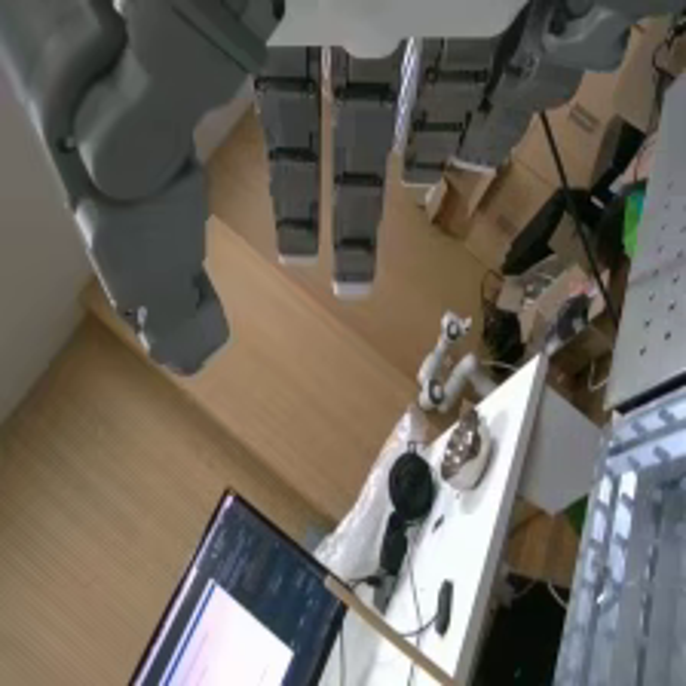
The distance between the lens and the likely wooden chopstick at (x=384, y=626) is 0.21 m.
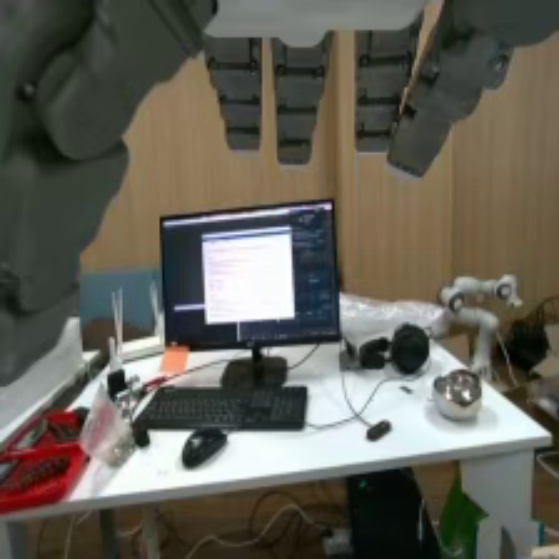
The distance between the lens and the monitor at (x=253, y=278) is 1.06 m.
